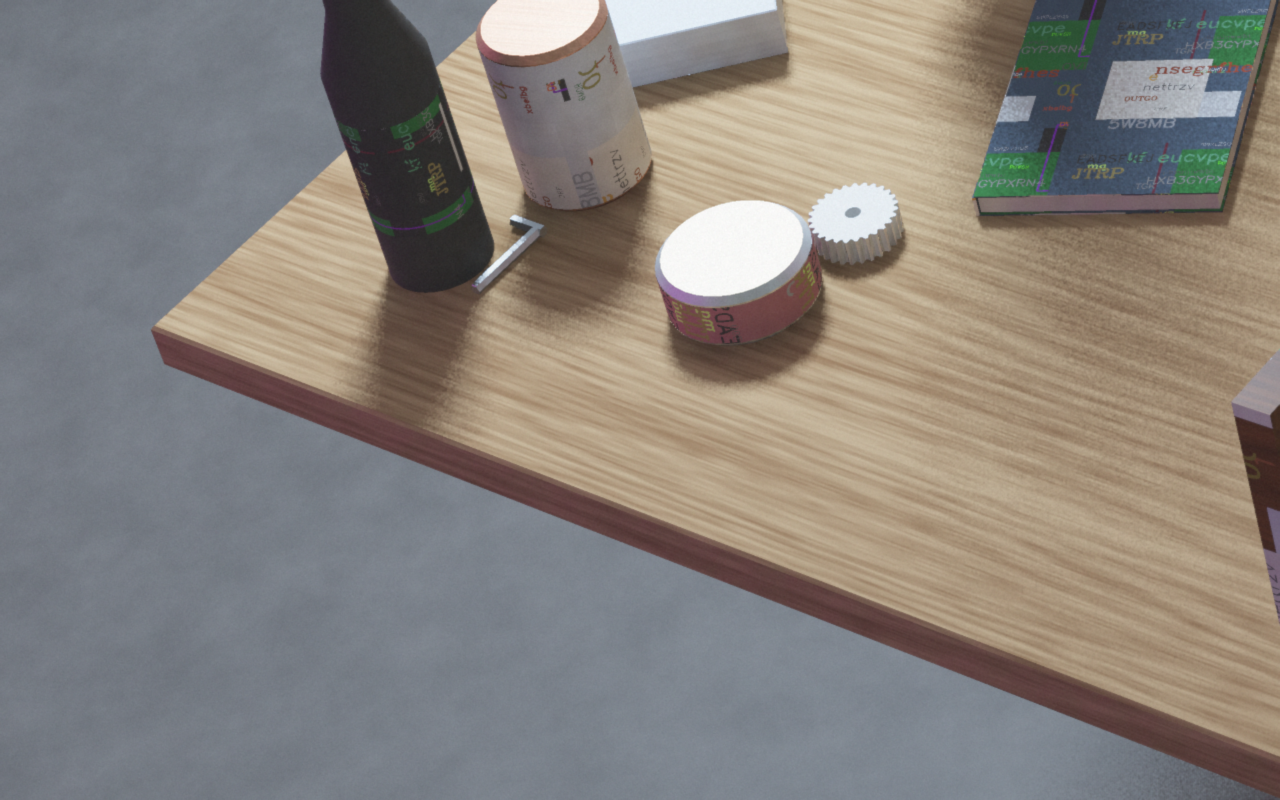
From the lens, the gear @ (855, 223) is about 2.65 m away.
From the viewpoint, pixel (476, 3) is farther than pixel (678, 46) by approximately 1.35 m.
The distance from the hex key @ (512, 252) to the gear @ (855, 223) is 0.20 m.
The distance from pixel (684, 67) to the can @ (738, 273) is 0.23 m.
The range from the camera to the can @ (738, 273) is 2.61 m.
